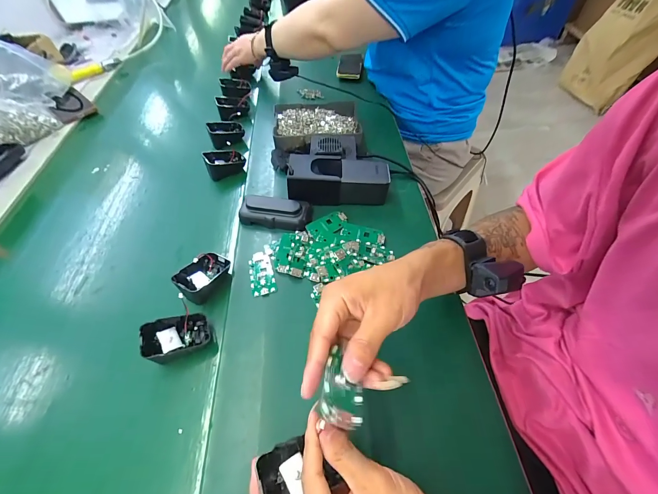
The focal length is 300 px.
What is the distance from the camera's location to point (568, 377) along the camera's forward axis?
35.1cm

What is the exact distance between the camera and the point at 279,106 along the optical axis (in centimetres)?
58.7

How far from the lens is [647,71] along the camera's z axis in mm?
1689

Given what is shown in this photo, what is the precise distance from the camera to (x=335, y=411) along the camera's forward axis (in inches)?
8.33

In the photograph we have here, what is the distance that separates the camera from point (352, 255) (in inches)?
16.30

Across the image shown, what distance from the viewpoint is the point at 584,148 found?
279 mm

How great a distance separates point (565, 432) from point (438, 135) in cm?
59.4

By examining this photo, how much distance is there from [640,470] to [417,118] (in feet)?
2.14

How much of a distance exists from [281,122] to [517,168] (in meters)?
1.69

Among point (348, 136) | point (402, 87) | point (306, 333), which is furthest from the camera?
point (402, 87)

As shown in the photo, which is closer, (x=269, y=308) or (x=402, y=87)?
(x=269, y=308)

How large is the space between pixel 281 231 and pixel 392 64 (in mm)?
435

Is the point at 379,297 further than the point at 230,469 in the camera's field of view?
No

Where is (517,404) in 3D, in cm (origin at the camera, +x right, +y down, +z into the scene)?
(23.1, 19.3, 37.1)

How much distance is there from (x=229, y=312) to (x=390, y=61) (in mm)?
571

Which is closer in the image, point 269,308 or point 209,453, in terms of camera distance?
point 209,453

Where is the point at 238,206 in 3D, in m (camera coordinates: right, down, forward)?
(-0.149, -0.066, 0.499)

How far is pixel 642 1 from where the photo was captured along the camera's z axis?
5.348ft

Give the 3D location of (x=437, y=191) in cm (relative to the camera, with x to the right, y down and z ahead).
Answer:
(29.2, -14.9, 81.8)

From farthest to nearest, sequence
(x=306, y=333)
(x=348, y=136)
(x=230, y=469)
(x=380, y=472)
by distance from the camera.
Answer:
1. (x=348, y=136)
2. (x=306, y=333)
3. (x=230, y=469)
4. (x=380, y=472)

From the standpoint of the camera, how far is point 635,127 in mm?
233

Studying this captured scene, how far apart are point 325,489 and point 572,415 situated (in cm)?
30.0

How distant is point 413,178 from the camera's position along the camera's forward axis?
0.53m
